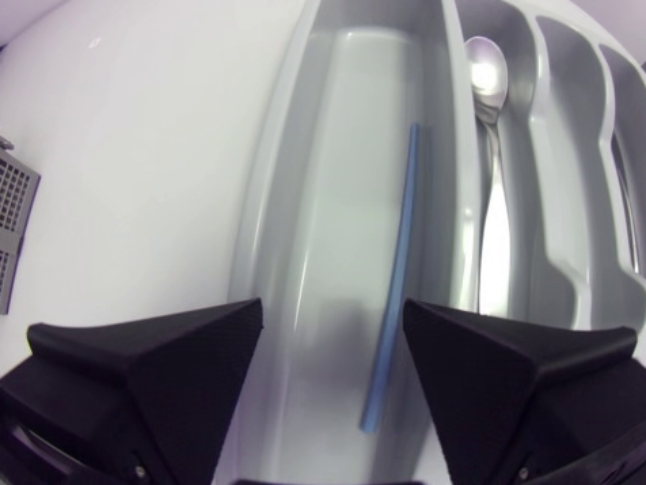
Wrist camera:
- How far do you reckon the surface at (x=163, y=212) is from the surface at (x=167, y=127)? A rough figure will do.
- ~7 centimeters
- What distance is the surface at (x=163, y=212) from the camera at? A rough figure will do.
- About 18 centimeters from the camera.
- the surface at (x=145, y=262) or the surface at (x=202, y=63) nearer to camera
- The surface at (x=145, y=262) sits closer.
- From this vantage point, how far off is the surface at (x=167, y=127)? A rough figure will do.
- Approximately 20 centimeters.
